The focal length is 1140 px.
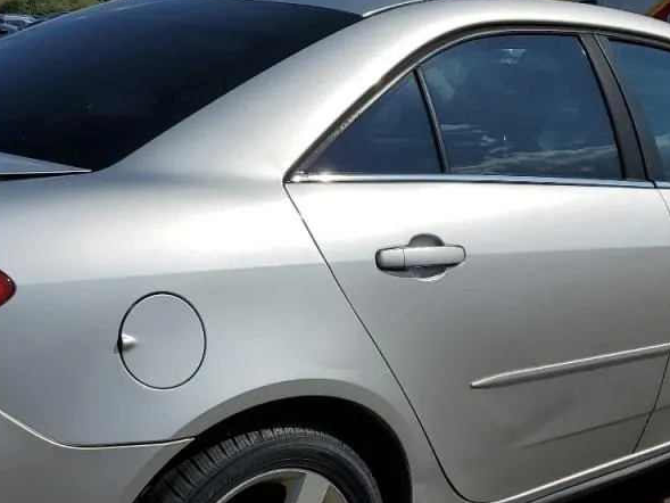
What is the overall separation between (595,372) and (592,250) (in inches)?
12.5

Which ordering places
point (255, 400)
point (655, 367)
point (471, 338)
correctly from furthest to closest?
point (655, 367) → point (471, 338) → point (255, 400)

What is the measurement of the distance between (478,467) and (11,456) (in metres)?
1.26

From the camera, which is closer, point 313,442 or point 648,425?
point 313,442

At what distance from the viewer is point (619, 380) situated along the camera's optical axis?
3094mm

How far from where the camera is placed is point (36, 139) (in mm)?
2403

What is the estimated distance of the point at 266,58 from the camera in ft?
8.55

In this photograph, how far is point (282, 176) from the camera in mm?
2360

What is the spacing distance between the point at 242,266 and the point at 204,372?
23 cm

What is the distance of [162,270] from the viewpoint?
2061 mm

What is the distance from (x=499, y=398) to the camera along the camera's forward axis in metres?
2.74

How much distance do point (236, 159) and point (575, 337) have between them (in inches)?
42.0

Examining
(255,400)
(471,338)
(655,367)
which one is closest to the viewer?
(255,400)

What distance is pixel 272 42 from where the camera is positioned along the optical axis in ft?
8.81

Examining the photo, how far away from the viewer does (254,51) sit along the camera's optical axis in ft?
8.70

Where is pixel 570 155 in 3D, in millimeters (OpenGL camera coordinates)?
(619, 252, -3102)

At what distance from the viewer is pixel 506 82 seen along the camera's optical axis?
3005 millimetres

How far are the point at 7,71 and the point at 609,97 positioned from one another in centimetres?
164

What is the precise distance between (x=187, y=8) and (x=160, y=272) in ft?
4.05

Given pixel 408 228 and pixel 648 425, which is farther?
pixel 648 425

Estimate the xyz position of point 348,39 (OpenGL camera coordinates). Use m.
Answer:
(0.03, 0.49, -2.67)

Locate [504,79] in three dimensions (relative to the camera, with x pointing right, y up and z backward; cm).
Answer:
(43, 44, -300)

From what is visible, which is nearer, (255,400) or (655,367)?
(255,400)
